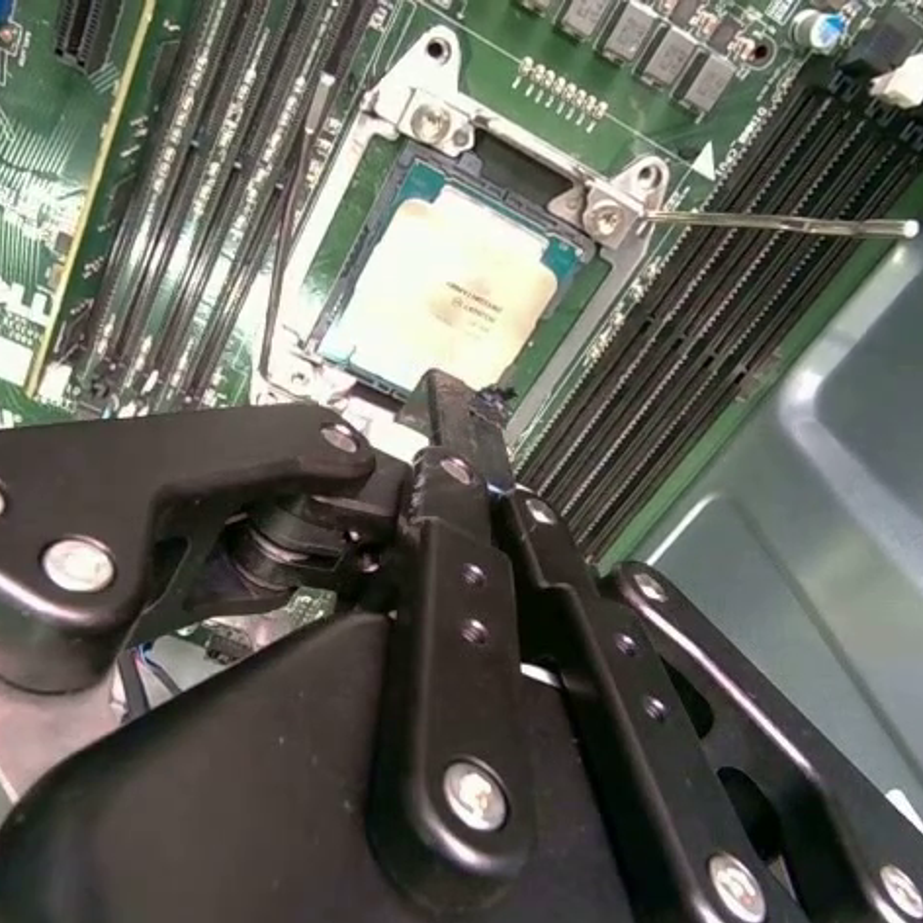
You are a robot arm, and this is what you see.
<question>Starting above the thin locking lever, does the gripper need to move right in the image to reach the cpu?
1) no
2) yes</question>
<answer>1</answer>
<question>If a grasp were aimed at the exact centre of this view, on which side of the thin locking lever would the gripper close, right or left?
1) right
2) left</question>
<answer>2</answer>
